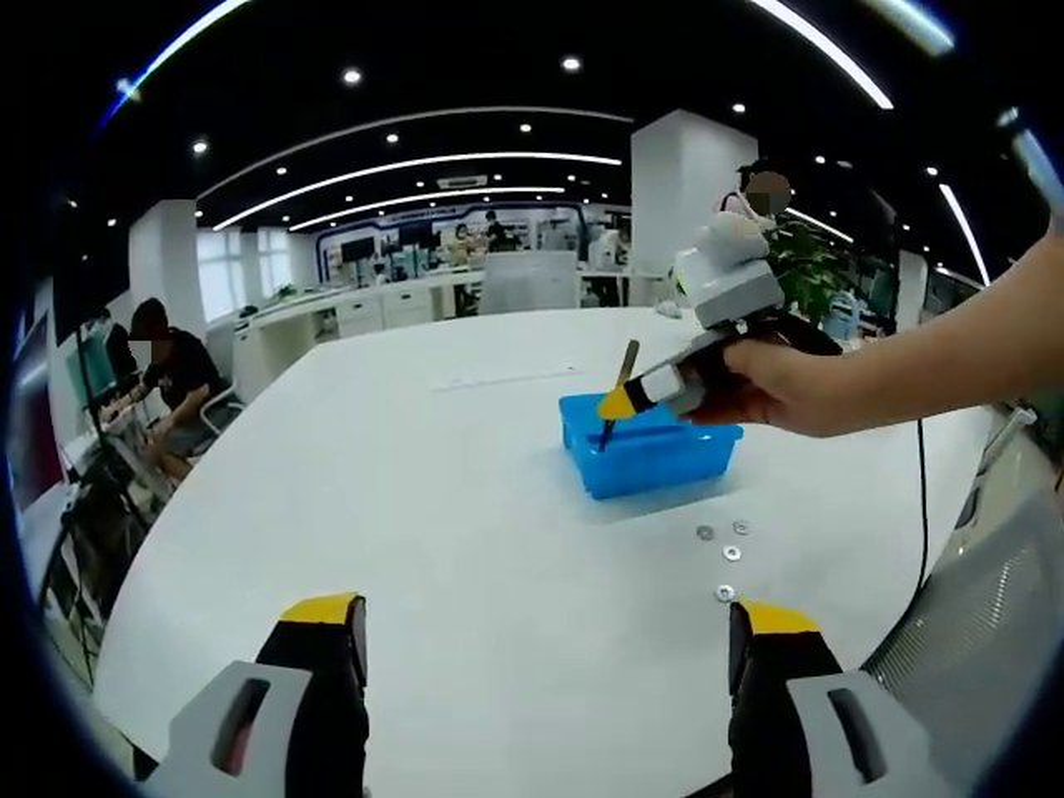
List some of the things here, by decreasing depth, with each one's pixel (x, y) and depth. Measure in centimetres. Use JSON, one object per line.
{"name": "computer monitor", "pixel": [418, 233], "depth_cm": 409.8}
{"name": "computer monitor", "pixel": [353, 251], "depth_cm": 368.2}
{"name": "green potted plant", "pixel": [808, 266], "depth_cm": 53.7}
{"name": "blue plastic bin", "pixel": [650, 451], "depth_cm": 29.9}

